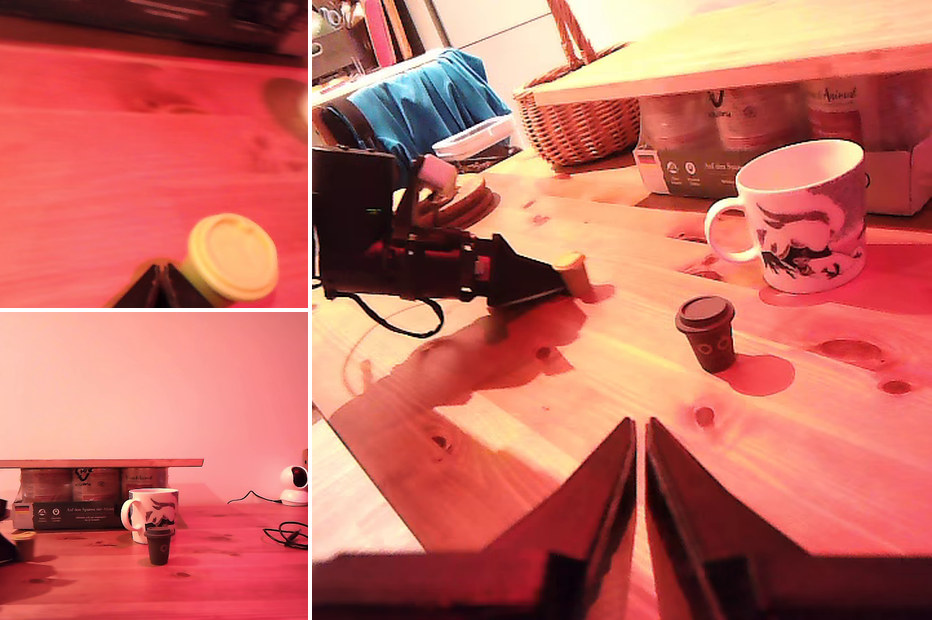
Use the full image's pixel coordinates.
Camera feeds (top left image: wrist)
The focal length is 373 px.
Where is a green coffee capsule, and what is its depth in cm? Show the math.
Location: (233, 257)
Edge pixels: (196, 224), (265, 296)
Span in the image = sqrt((265 - 196)^2 + (296 - 224)^2) = 100 px
Physical span: about 3.0 cm
Depth = focal length * physical span / span in the image = 373 * 3.0 / 100 = 11.2 cm
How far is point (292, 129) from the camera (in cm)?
24.8
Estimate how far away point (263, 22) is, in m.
0.279
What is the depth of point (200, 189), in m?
0.181
